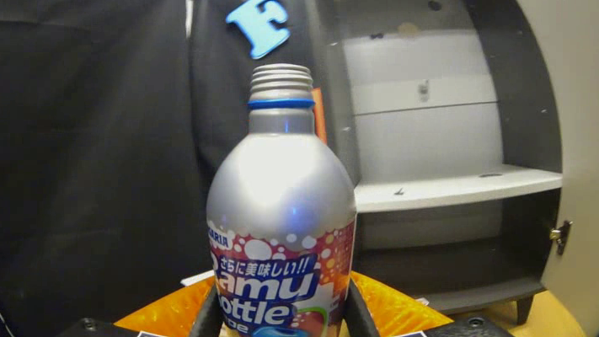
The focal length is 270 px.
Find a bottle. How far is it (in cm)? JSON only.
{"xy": [283, 246], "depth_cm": 8.5}
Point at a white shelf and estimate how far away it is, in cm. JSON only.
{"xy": [454, 189], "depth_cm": 30.4}
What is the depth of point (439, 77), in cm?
52.0
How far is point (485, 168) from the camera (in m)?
0.489
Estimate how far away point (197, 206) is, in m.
0.892
